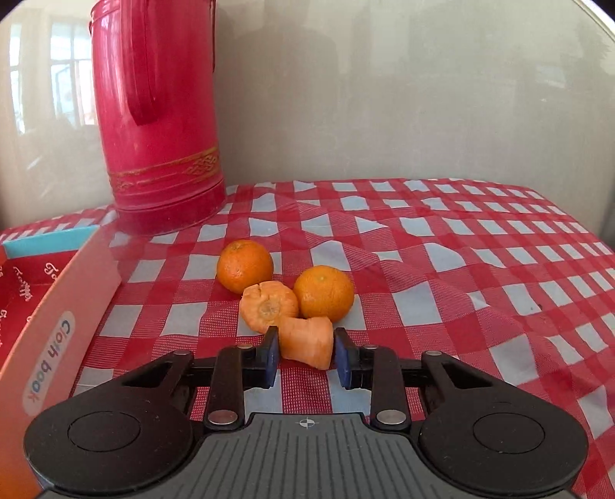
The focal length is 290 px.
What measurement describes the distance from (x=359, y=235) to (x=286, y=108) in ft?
0.77

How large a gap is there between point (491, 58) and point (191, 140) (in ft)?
1.64

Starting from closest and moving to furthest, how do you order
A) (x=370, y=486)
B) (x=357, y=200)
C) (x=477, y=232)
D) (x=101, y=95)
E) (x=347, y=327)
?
1. (x=370, y=486)
2. (x=347, y=327)
3. (x=101, y=95)
4. (x=477, y=232)
5. (x=357, y=200)

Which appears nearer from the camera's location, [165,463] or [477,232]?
[165,463]

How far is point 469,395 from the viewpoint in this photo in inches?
2.49

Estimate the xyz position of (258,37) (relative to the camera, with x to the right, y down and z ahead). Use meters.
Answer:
(-0.068, -0.317, 0.303)

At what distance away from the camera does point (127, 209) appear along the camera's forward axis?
0.883ft

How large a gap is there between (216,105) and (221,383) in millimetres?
397

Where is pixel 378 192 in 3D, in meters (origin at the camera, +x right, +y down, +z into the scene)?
(0.095, -0.098, 0.372)

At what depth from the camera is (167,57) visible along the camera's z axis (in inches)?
7.69

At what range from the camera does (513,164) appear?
1.443ft

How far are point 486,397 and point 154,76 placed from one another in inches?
12.41

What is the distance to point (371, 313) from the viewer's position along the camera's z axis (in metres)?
0.19

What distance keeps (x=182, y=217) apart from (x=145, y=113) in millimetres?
121

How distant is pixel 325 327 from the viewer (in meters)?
0.15

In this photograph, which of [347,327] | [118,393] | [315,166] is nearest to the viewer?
[118,393]

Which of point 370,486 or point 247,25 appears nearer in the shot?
point 370,486

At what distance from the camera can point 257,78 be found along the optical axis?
0.34 meters

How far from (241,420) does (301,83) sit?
41.4cm

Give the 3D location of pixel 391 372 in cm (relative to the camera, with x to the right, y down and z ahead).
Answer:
(2.6, 3.4, 8.3)

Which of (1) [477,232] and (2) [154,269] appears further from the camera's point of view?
(1) [477,232]

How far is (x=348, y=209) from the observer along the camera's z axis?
12.75 inches

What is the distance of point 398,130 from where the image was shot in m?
0.40
